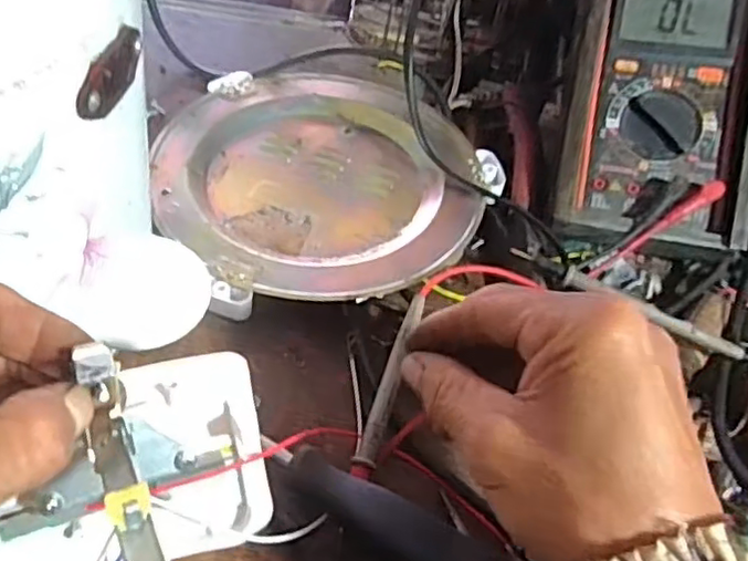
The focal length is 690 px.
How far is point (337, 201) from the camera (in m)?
0.429
